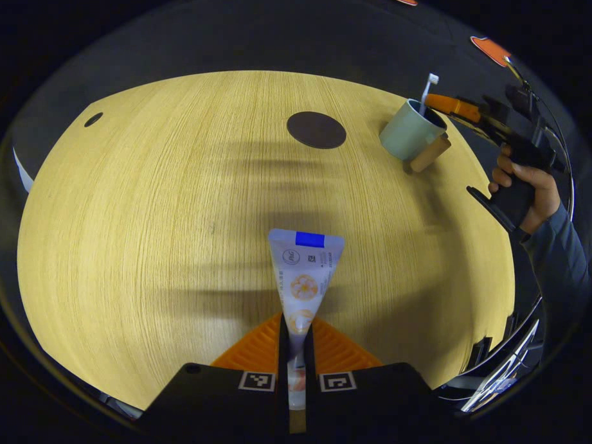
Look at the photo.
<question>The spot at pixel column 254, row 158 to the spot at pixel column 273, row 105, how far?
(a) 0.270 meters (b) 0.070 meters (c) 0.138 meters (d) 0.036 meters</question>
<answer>c</answer>
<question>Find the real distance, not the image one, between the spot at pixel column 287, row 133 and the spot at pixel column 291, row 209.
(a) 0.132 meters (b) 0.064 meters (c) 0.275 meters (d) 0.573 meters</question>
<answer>a</answer>
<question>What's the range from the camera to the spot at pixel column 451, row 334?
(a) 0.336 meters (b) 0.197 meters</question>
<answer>b</answer>
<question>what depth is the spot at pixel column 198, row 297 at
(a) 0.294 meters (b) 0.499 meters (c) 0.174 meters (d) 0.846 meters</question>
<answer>c</answer>
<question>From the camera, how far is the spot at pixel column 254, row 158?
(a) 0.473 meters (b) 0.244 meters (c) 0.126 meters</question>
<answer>b</answer>
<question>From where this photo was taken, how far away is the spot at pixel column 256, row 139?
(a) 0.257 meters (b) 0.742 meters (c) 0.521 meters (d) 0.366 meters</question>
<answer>a</answer>
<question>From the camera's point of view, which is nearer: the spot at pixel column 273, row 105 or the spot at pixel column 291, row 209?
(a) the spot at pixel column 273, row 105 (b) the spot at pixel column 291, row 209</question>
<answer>b</answer>
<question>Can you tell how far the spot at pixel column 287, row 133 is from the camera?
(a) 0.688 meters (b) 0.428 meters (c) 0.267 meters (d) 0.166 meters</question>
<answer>c</answer>
